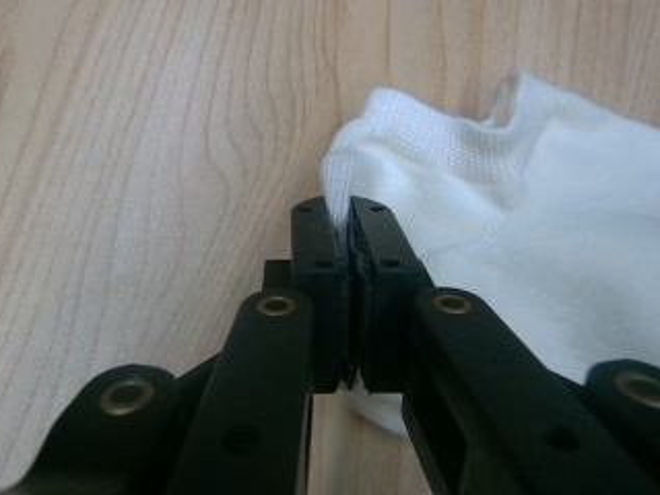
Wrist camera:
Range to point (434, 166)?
10.6 cm
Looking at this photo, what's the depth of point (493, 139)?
10.4 cm
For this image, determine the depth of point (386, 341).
7.9 cm
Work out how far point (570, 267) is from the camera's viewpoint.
10.0 cm
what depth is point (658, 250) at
9.9 cm
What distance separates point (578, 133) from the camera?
11.0 cm
